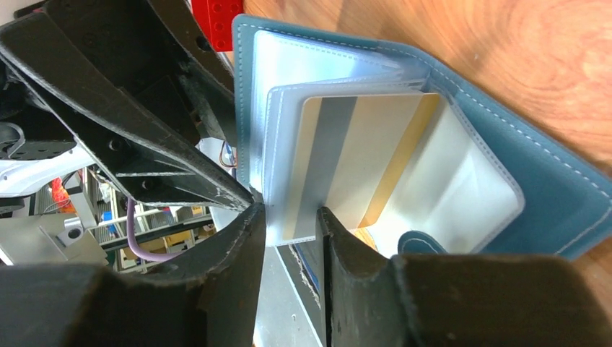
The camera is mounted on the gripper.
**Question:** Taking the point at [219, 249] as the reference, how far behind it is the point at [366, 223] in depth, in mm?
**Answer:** 72 millimeters.

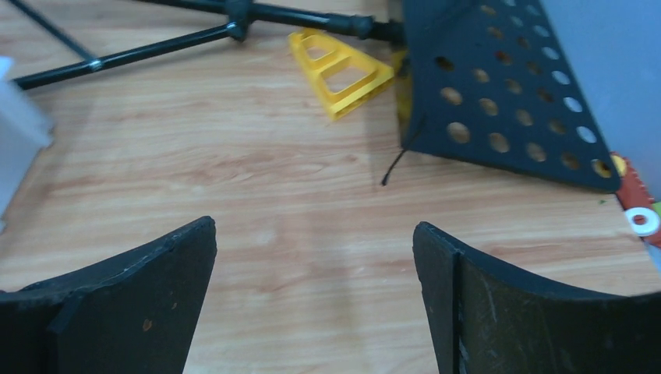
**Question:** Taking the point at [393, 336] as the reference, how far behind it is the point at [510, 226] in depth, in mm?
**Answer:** 52 millimeters.

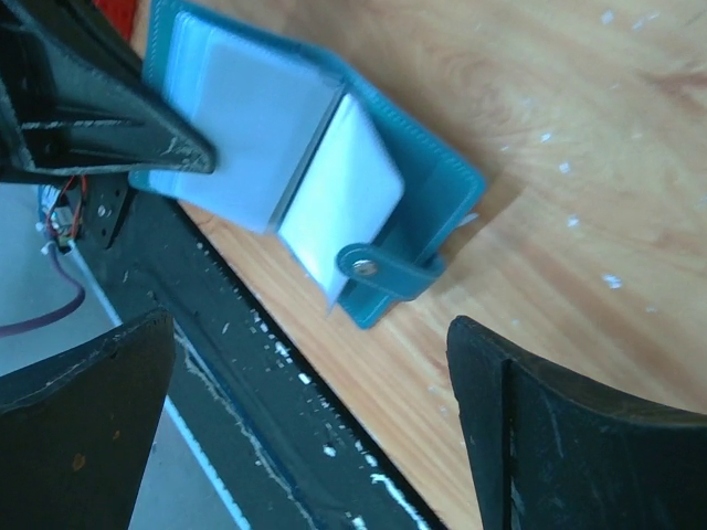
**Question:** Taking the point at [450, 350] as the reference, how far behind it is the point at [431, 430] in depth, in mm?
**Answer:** 91 millimeters.

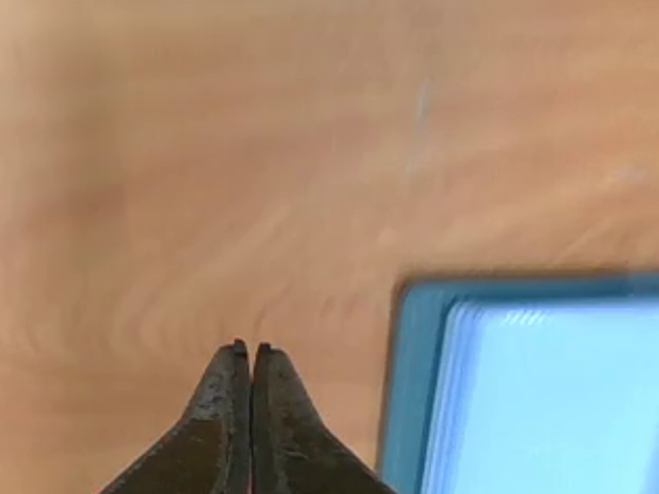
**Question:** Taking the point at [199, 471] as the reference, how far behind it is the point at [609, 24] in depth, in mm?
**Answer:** 117 millimeters.

